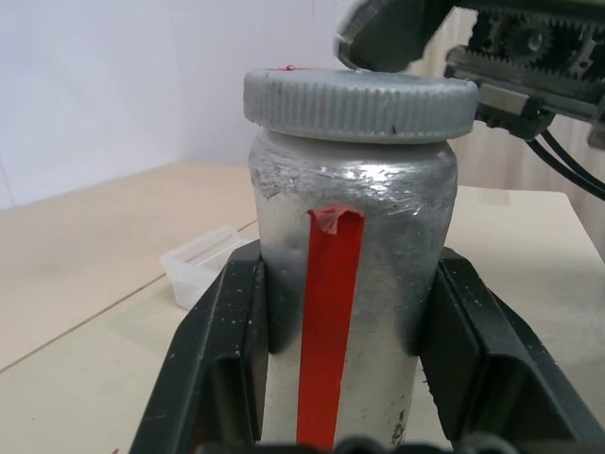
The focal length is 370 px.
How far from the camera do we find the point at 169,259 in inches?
11.58

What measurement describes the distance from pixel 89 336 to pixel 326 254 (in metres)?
0.276

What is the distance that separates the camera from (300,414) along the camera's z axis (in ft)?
0.269

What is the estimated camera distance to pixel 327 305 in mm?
68

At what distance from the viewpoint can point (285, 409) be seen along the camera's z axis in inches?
3.44

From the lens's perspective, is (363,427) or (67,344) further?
(67,344)

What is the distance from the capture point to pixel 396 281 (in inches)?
2.71

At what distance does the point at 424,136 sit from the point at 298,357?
0.051 meters

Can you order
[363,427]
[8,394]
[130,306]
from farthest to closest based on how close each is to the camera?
1. [130,306]
2. [8,394]
3. [363,427]

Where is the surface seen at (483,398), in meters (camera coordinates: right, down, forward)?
(0.031, 0.029, 0.063)

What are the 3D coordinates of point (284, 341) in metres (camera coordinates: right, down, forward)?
(-0.004, 0.025, 0.081)

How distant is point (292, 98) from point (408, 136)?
0.065 feet

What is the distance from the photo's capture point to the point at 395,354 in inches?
3.07

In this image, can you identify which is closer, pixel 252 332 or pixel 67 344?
pixel 252 332

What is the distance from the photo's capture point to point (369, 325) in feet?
0.236

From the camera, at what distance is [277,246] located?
0.072m

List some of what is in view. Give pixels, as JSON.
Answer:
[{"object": "box", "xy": [197, 266]}]
